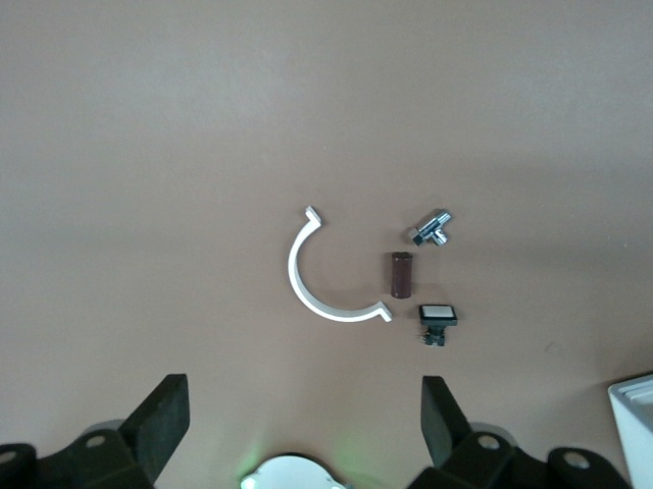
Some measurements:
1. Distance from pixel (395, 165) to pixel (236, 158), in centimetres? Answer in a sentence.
Taking depth into account, pixel (236, 158) and pixel (395, 165) are 21.7 centimetres apart.
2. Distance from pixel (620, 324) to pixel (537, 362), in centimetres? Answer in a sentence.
Taking depth into account, pixel (537, 362) and pixel (620, 324) are 12.7 centimetres apart.
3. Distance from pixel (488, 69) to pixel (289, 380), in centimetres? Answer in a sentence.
Taking depth into account, pixel (289, 380) and pixel (488, 69) are 53.4 centimetres apart.
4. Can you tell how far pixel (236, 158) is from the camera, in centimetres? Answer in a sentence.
Relative to the camera, pixel (236, 158) sits at a depth of 54.2 centimetres.
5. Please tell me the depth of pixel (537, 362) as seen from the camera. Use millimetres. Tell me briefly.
In camera coordinates, pixel (537, 362) has a depth of 598 millimetres.
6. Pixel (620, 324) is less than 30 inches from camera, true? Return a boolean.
True
